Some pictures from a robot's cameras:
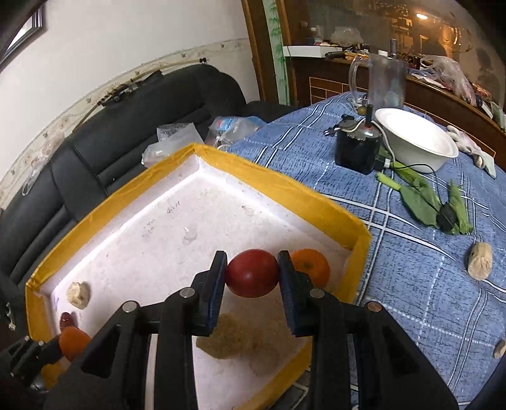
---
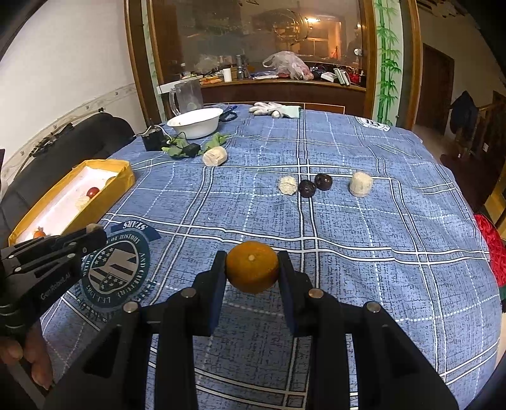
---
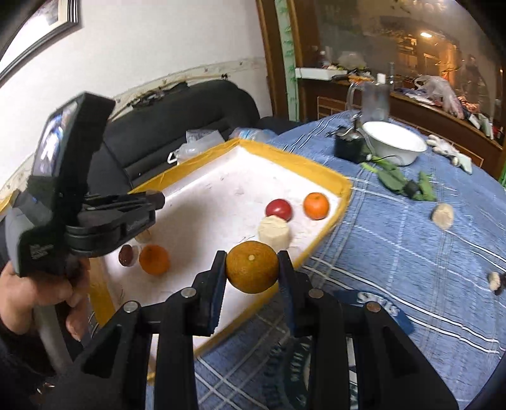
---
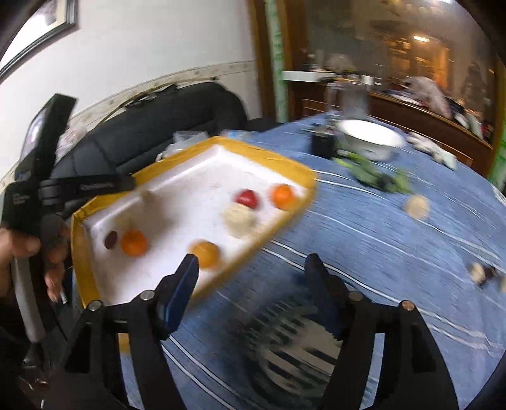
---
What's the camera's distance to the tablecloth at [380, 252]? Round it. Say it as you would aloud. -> nineteen centimetres
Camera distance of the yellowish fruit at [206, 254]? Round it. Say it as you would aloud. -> nineteen centimetres
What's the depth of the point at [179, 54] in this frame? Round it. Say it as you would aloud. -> eighty-eight centimetres
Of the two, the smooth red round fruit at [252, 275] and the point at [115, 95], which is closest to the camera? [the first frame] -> the smooth red round fruit at [252, 275]
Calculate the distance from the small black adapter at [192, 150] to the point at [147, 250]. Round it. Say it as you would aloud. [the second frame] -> twenty-three centimetres
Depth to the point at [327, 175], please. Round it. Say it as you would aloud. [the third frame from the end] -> twenty-seven centimetres
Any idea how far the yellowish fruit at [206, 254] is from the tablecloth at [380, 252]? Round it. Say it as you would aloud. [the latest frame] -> twenty centimetres
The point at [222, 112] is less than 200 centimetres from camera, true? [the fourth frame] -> yes
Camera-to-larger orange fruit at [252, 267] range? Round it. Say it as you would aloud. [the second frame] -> ten centimetres
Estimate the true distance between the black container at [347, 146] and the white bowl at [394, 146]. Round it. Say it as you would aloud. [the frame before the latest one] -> nine centimetres
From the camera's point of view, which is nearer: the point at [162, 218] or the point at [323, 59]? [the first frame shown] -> the point at [162, 218]
